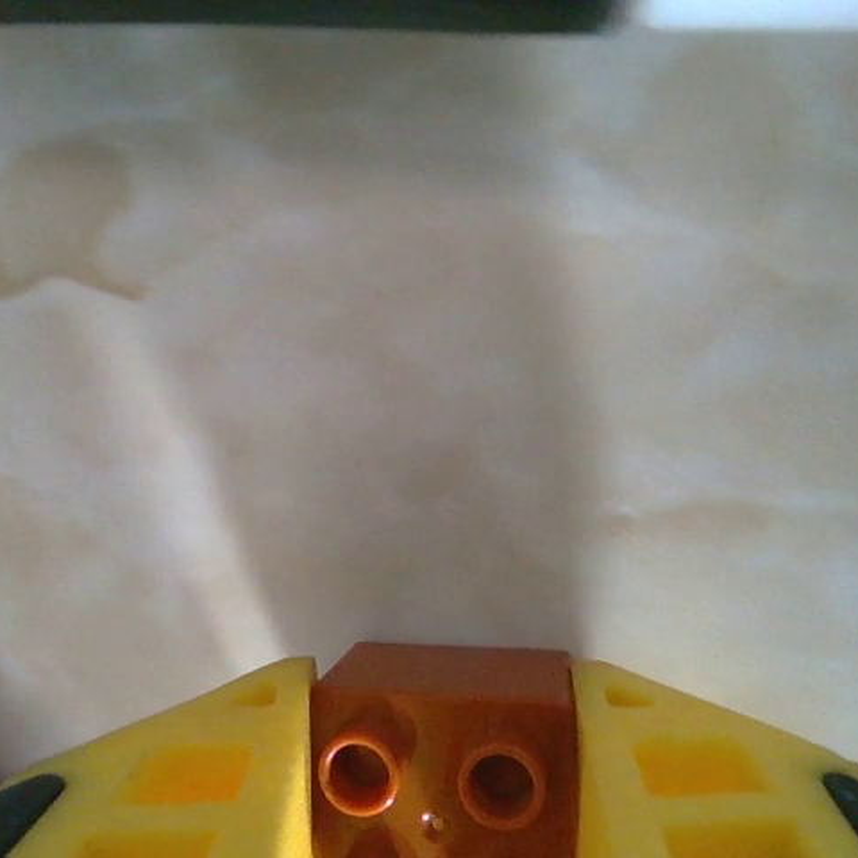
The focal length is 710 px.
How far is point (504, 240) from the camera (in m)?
0.099
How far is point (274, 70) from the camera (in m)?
0.107
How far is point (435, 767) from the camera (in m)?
0.078
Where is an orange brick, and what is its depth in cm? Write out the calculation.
Location: (442, 708)
Opposite edges: (313, 750), (576, 750)
Apparent size = 576 − 313 = 263 px
True size ≈ 2.6 cm
Distance from the camera = focal length × true size / apparent size = 710 × 2.6 / 263 = 7.0 cm
